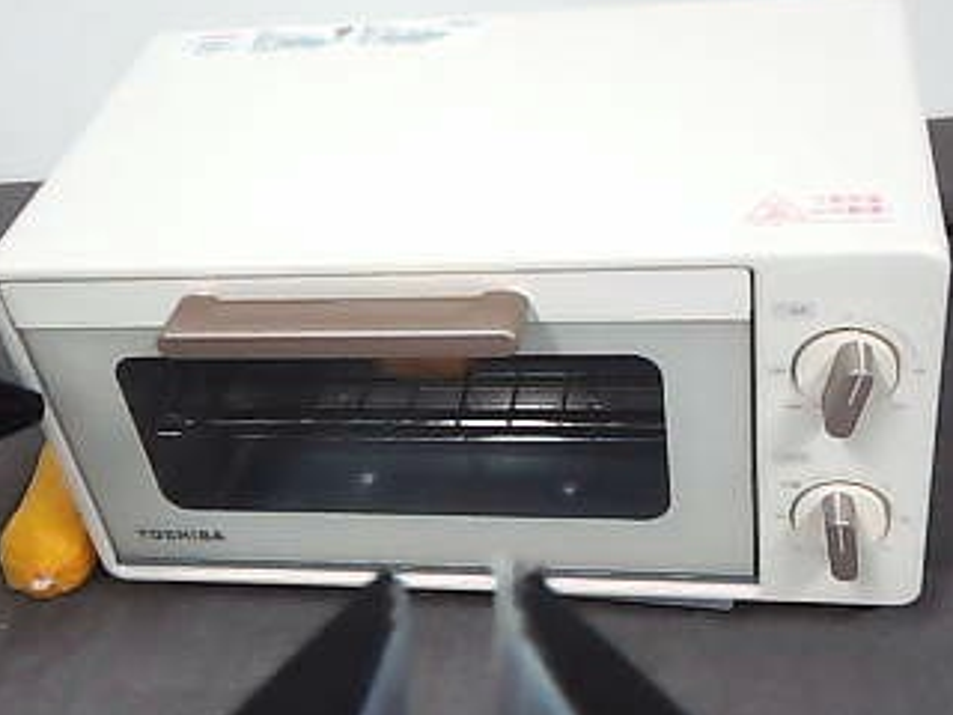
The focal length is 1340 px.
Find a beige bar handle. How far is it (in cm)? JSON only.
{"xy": [379, 329], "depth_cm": 47.7}
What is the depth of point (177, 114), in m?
0.60
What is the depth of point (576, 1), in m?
0.88
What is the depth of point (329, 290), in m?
0.49
